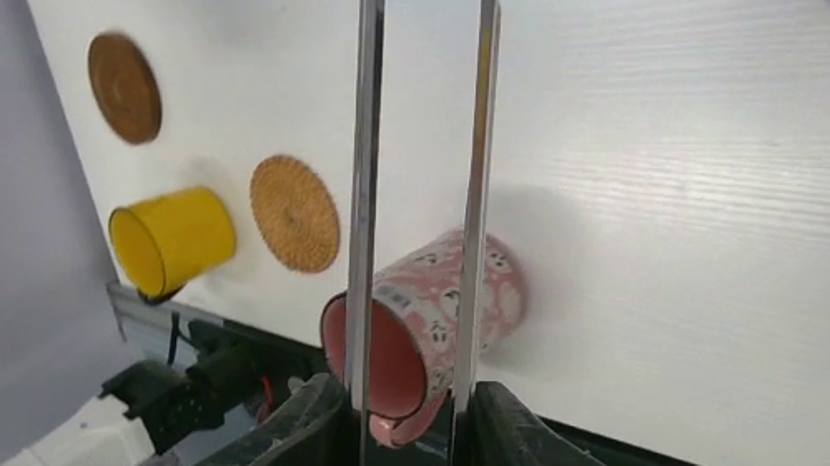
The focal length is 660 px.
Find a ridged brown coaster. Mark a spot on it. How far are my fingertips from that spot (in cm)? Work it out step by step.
Where the fingertips would meet: at (406, 383), depth ≈ 14.9 cm
Ridged brown coaster: at (295, 210), depth ≈ 56.4 cm
Ahead = object depth - fingertip depth = 56.4 - 14.9 = 41.5 cm
Right of the fingertips ≈ -10.3 cm
Down from the fingertips ≈ -9.7 cm
Distance = sqrt(ahead^2 + right^2 + down^2) = sqrt(41.5^2 + (-10.3)^2 + (-9.7)^2) = 43.8 cm
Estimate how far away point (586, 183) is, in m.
0.392
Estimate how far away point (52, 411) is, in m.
0.846
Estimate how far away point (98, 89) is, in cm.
67.2
